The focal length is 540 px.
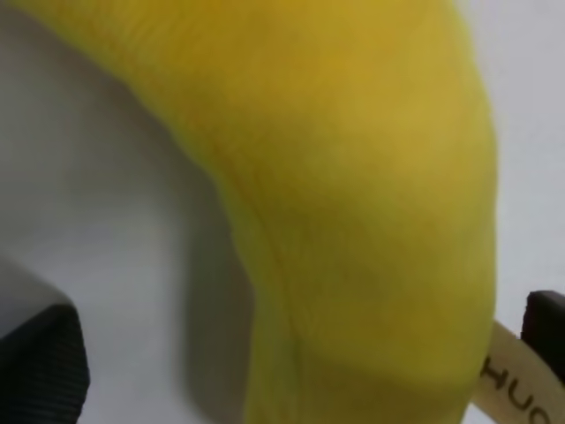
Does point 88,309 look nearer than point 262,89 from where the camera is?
No

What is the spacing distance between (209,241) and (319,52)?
46 mm

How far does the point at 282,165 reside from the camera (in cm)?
10.0

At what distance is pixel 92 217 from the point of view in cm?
10.9

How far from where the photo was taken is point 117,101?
10.1cm

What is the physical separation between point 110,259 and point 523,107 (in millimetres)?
96

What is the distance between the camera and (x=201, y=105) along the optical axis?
0.314ft

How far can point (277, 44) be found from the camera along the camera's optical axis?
94 millimetres

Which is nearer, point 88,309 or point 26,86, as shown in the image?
point 26,86

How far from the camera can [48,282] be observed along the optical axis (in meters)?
0.112

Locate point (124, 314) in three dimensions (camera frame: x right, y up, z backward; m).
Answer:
(-0.035, -0.022, -0.119)

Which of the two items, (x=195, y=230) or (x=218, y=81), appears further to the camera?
(x=195, y=230)

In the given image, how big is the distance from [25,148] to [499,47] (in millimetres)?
97

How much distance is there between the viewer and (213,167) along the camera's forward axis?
0.341 ft

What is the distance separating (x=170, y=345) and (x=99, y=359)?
0.016 metres

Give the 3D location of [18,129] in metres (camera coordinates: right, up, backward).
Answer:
(-0.048, 0.015, -0.099)

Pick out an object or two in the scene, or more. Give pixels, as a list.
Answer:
- banana (353, 177)

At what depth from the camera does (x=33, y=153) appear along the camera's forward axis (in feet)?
0.331
